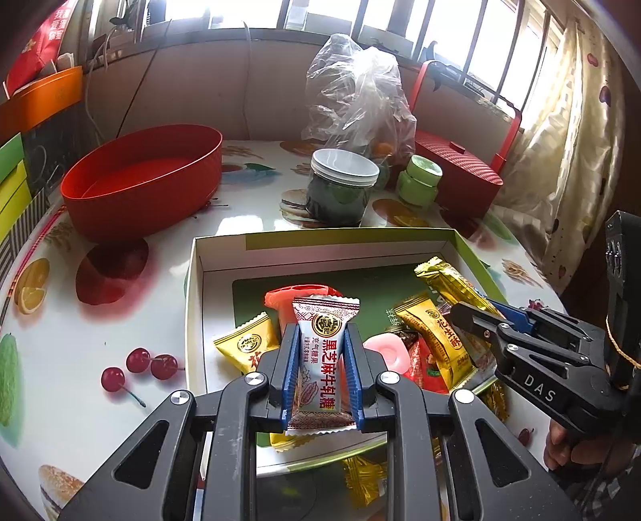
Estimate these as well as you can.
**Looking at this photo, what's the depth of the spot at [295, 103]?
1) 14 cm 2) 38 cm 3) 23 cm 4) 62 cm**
2) 38 cm

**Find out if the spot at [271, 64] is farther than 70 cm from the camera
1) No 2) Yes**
1) No

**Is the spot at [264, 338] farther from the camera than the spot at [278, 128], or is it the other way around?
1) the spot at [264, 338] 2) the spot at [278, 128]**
2) the spot at [278, 128]

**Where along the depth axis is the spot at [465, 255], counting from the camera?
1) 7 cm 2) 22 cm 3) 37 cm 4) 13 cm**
2) 22 cm

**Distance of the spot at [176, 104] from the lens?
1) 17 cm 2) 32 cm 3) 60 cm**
2) 32 cm

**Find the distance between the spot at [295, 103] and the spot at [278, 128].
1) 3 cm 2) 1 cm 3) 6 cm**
3) 6 cm

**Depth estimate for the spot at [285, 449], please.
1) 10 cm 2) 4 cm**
1) 10 cm

